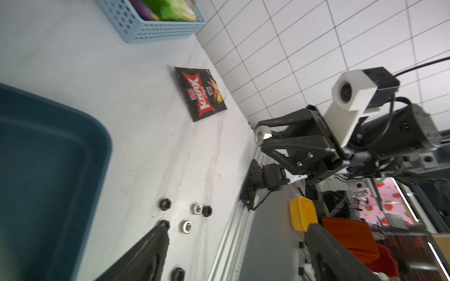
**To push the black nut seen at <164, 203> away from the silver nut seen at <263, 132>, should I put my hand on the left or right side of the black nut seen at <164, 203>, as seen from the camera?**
right

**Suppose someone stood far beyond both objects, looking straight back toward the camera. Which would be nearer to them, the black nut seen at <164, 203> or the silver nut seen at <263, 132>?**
the black nut

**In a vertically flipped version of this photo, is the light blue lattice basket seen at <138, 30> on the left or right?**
left

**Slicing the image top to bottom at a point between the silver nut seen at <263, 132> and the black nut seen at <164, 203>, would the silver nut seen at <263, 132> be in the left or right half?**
right

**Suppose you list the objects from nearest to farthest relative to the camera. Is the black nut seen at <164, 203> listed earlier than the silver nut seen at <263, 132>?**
no

